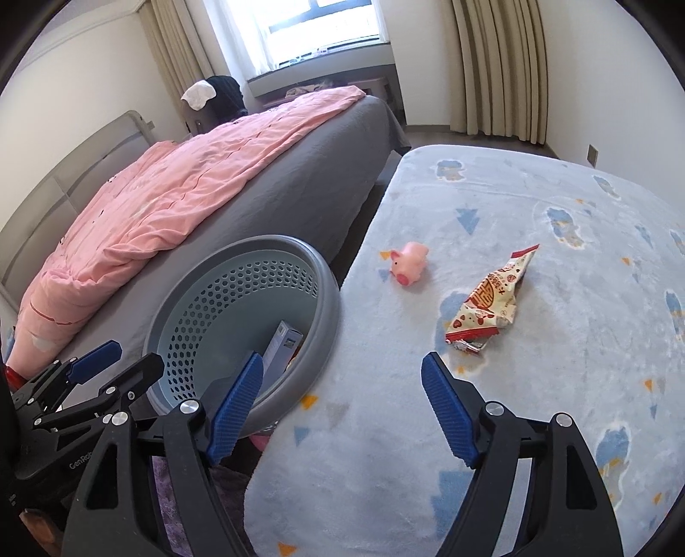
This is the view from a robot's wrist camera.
<question>If the robot turns its camera a little to the right, does the cream-and-red snack wrapper move toward the middle of the view?</question>
<answer>yes</answer>
<question>If this photo were flipped top to bottom, which half would the cream-and-red snack wrapper appear in, left or right?</question>
<answer>right</answer>
